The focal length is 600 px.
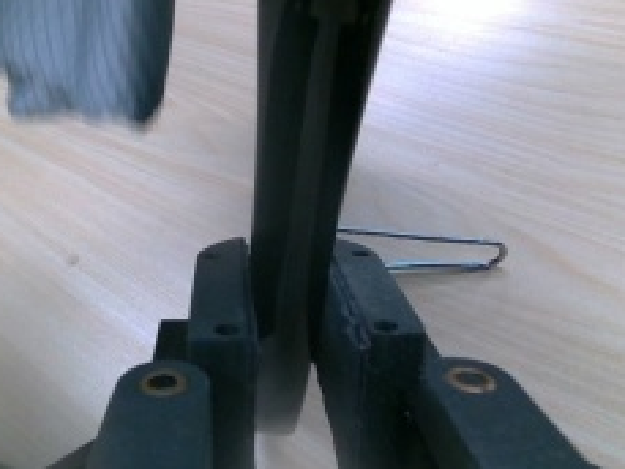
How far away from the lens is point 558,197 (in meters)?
0.250

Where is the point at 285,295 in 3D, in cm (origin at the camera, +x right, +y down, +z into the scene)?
(-0.5, 1.0, 9.2)

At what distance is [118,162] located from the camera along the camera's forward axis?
0.952 ft

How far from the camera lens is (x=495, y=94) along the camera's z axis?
303mm

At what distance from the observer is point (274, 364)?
0.103 m

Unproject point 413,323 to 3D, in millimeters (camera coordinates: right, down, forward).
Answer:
(13, 12, 80)

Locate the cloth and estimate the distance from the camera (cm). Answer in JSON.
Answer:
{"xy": [80, 20], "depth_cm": 8.2}

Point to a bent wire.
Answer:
[429, 252]

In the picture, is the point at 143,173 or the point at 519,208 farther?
the point at 143,173

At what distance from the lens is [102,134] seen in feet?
1.012

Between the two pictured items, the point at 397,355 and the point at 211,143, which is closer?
the point at 397,355

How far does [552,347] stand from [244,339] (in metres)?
0.154

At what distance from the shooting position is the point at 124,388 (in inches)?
2.64

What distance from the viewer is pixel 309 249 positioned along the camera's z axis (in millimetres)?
87

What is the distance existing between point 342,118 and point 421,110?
23.3 cm

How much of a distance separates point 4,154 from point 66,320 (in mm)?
135

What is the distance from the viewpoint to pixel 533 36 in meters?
0.336

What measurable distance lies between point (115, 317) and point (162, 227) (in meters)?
0.050

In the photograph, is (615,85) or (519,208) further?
(615,85)
